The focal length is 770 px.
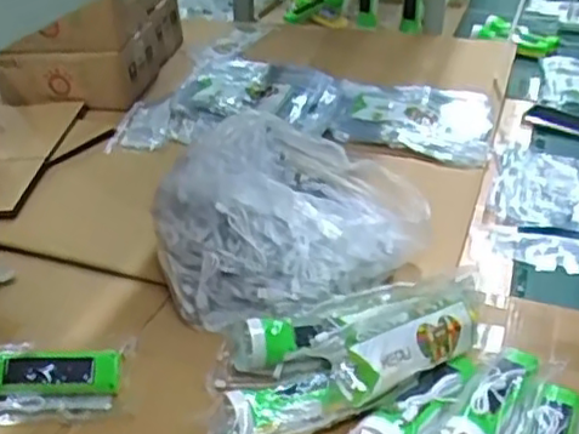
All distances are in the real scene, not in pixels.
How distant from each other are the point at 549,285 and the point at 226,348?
18.59 inches

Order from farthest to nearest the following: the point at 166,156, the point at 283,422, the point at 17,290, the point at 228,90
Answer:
the point at 228,90 > the point at 166,156 > the point at 17,290 > the point at 283,422

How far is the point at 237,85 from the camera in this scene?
1.507 metres

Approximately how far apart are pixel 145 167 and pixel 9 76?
0.493 meters

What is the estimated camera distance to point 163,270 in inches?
39.84

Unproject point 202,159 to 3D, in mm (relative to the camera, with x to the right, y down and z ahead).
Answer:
(-113, -75, 997)

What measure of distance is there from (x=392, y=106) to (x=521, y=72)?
50.9 centimetres

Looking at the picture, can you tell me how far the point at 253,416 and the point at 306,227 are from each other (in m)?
0.256

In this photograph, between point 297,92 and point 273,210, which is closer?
point 273,210

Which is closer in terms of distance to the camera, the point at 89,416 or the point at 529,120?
the point at 89,416

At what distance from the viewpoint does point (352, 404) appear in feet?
2.480

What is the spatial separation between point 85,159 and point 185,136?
0.601 feet

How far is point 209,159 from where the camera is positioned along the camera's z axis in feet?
3.252

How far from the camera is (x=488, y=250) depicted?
1114mm

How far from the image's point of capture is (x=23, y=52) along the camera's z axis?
1.556 meters

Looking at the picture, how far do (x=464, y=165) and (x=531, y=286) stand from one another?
12.65 inches

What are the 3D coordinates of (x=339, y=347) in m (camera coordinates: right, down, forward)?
(0.048, 0.126, 0.747)

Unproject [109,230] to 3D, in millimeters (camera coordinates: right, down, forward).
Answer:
(-263, 20, 1119)

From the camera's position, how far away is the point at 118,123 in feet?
4.800

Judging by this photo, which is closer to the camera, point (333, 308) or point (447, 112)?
point (333, 308)

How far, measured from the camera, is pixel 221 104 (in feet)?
4.822

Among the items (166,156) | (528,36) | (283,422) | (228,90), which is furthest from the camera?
(528,36)

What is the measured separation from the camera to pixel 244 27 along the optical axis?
2061 mm
